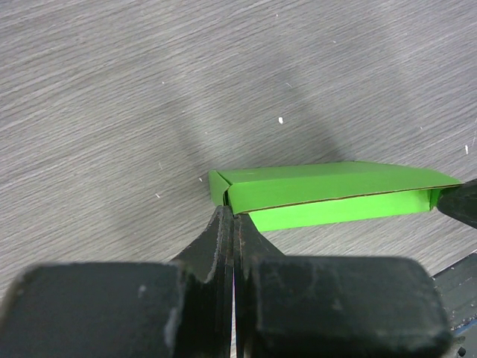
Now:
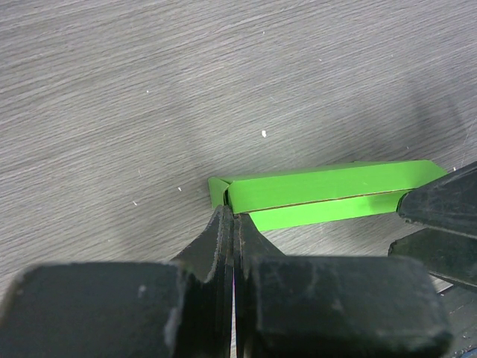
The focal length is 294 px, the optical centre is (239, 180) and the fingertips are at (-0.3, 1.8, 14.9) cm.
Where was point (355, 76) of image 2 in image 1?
[369, 57]
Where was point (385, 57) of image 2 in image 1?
[399, 36]
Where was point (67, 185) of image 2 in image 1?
[90, 181]
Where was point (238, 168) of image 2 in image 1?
[256, 156]
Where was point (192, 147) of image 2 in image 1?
[211, 137]
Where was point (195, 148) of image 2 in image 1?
[214, 138]
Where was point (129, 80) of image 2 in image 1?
[144, 72]
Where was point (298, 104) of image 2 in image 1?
[314, 89]
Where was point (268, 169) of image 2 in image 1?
[283, 157]
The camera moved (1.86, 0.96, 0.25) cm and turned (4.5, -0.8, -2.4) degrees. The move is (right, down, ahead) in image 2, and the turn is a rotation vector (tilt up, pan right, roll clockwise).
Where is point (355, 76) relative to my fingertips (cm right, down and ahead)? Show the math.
In image 1: (369, 57)
Lens distortion: small
Corrected for the turn = (369, 57) rotated by (-4.5, 0.8, 2.4) degrees = (375, 88)
Parallax in x = 375 - 355 = 20 px
Pixels from centre = 375 - 239 = 136 px
Depth = (focal length * move right - pixels from centre * move ahead) / parallax = (294 * 1.86 - 136 * 0.25) / 20 = (546.84 - 34) / 20 = 512.84 / 20 = 25.6 cm
Right of the camera: about 10.2 cm
Down from the camera: about -9.2 cm
Offset = (right, down, depth) - fingertips = (10.2, -9.2, 25.6) - (-0.3, 1.8, 14.9) = (10.5, -11.0, 10.7) cm
Would closing now pinch that exact spot? no
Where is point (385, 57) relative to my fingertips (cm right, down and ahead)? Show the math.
In image 1: (399, 36)
Lens distortion: small
Corrected for the turn = (399, 36) rotated by (-4.5, 0.8, 2.4) degrees = (404, 69)
Parallax in x = 404 - 385 = 19 px
Pixels from centre = 404 - 239 = 165 px
Depth = (focal length * move right - pixels from centre * move ahead) / parallax = (294 * 1.86 - 165 * 0.25) / 19 = (546.84 - 41.25) / 19 = 505.59 / 19 = 26.6 cm
Right of the camera: about 13.4 cm
Down from the camera: about -11.3 cm
Offset = (right, down, depth) - fingertips = (13.4, -11.3, 26.6) - (-0.3, 1.8, 14.9) = (13.7, -13.1, 11.7) cm
Would closing now pinch that exact spot? no
